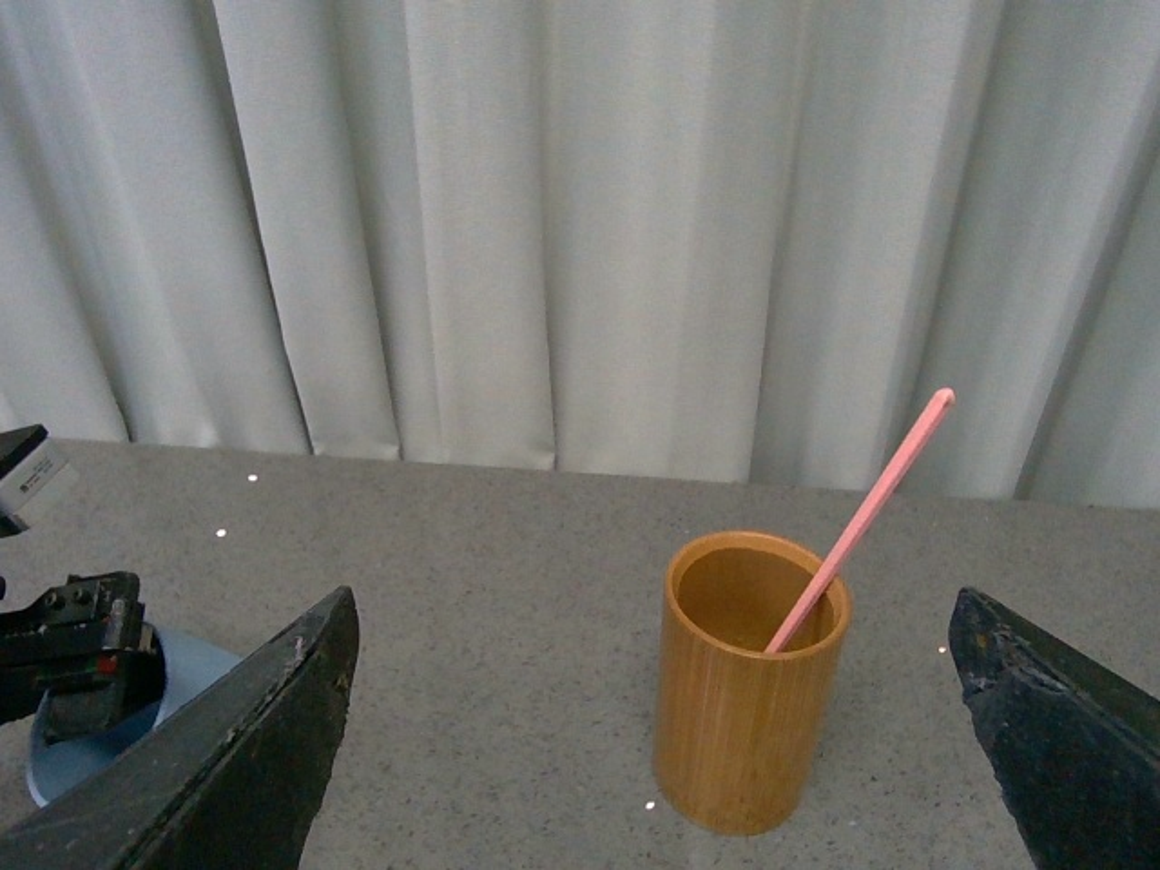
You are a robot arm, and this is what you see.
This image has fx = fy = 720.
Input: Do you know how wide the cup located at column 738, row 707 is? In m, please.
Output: 0.074
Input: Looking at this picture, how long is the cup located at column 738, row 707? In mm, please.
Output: 147
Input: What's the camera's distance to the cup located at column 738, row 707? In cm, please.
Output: 31.0
